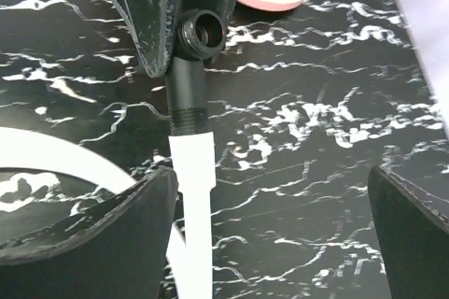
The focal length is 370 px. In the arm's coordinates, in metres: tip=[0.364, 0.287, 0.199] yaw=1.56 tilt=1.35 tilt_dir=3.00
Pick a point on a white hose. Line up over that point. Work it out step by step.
White hose: at (12, 148)
Where the gripper would land: (155, 234)
Gap right in the image ≈ -0.110 m
Gap up in the image ≈ 0.047 m
Image right, in the arm's axes = (cos(yaw), sin(yaw)) = (cos(1.56), sin(1.56)) = (0.011, 1.000)
Image up, in the arm's axes = (-sin(yaw), cos(yaw)) = (-1.000, 0.011)
Move = gap right · image right + gap up · image up = -0.110 · (0.011, 1.000) + 0.047 · (-1.000, 0.011) = (-0.048, -0.109) m
Target = tip + move = (0.364, 0.287) + (-0.048, -0.109) = (0.316, 0.178) m
Distance to move = √((-0.048)² + (-0.109)²) = 0.119 m
Lined up before the move (within 0.02 m)? 0.119 ≥ 0.02, so no
